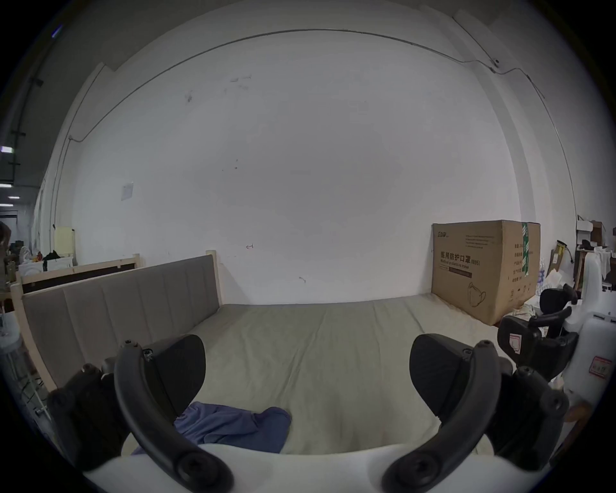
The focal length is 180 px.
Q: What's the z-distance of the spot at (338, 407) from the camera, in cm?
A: It's about 34.8 centimetres away.
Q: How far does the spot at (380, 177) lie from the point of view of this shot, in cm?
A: Roughly 107.1 centimetres from the viewpoint.
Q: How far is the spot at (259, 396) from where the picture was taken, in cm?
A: It's roughly 38.8 centimetres from the lens.
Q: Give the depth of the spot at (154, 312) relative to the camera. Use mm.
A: Maybe 545 millimetres.
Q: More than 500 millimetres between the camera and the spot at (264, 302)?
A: Yes.
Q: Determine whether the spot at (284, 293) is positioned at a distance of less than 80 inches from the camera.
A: Yes.
